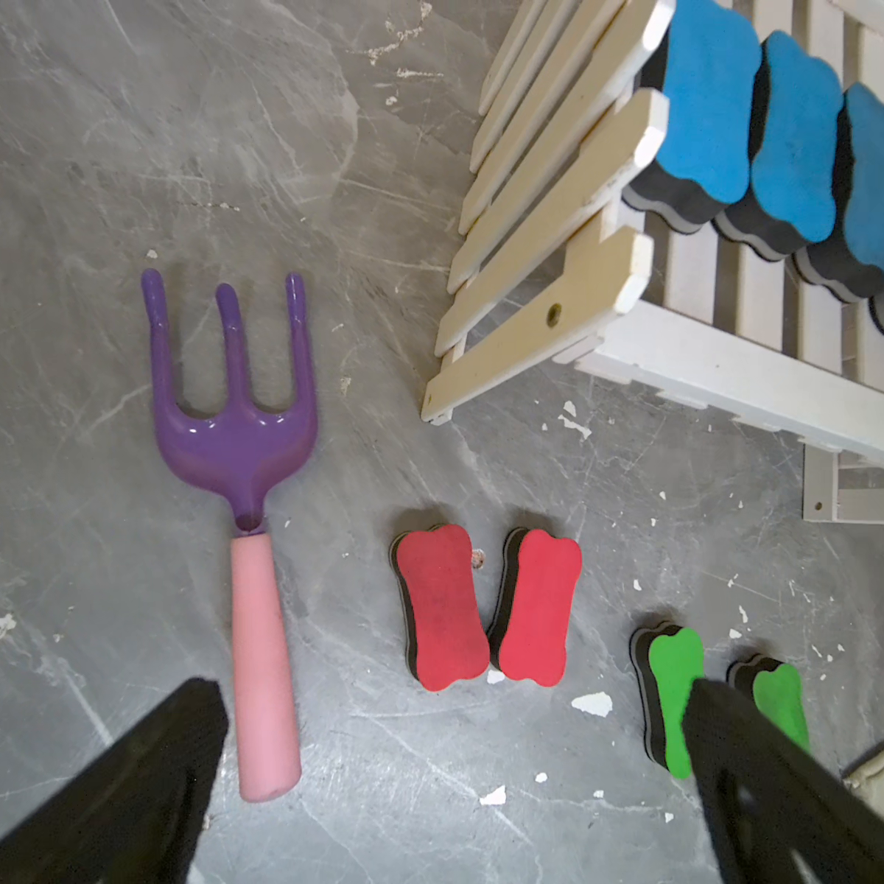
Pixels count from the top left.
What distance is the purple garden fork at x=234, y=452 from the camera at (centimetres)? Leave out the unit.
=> 23.1
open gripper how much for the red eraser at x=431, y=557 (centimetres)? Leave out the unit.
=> 3.5
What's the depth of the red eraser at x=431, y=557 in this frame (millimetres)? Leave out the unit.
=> 243
